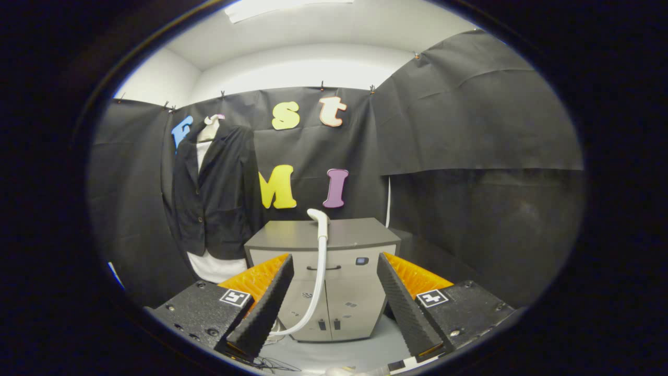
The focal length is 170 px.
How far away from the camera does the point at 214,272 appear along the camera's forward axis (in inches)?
19.30

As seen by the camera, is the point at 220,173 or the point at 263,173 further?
the point at 263,173

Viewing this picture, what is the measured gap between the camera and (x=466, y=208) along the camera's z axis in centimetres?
51.6

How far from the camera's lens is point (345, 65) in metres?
1.007

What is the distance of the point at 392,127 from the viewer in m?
0.888

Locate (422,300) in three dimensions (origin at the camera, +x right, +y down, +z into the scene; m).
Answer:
(0.047, 0.069, 0.064)

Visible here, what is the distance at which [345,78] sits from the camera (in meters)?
1.044

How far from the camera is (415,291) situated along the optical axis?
0.080m

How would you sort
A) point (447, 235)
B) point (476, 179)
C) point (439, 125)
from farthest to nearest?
point (447, 235) > point (439, 125) > point (476, 179)

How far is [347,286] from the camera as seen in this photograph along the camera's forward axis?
1.717ft

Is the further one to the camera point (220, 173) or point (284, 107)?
point (284, 107)

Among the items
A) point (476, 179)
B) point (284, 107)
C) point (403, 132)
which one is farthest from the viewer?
point (284, 107)

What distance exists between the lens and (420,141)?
0.669 meters

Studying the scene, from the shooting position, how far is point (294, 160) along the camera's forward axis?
1080 mm

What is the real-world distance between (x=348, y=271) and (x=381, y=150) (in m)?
0.863

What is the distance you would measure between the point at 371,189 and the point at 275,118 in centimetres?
90.3

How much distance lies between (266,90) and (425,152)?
1222 millimetres

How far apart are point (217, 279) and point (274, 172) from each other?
82.0 centimetres

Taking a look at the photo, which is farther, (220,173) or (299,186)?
(299,186)

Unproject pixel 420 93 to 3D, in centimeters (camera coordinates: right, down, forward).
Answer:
(38.2, -51.8, 58.1)

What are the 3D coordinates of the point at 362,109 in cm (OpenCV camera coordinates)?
(18.0, -69.3, 111.0)

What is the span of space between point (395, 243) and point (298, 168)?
817 mm

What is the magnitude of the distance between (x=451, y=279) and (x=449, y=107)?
84.3 centimetres
